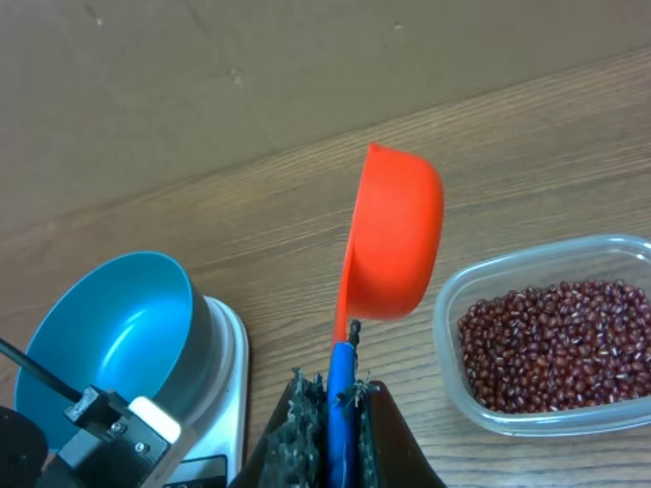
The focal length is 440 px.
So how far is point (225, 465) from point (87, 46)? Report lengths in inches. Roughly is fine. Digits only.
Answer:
17
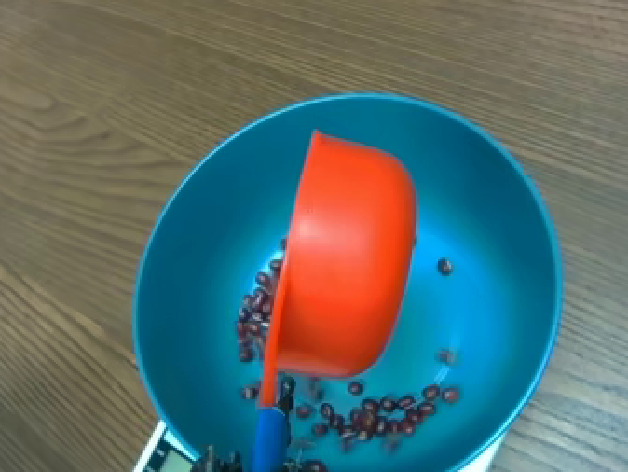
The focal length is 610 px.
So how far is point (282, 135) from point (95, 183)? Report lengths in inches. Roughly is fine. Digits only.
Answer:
8
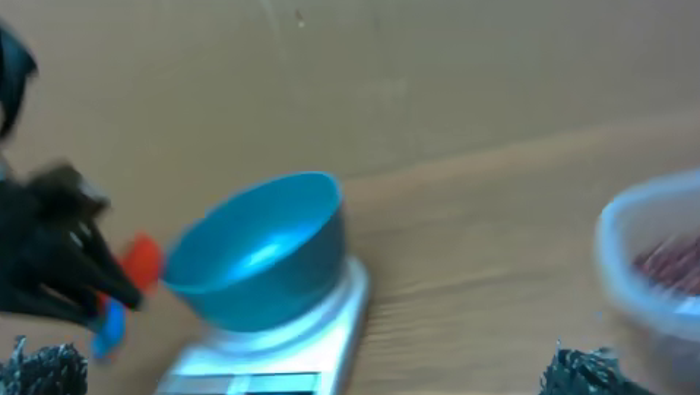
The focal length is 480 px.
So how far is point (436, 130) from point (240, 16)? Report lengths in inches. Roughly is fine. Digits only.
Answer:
12
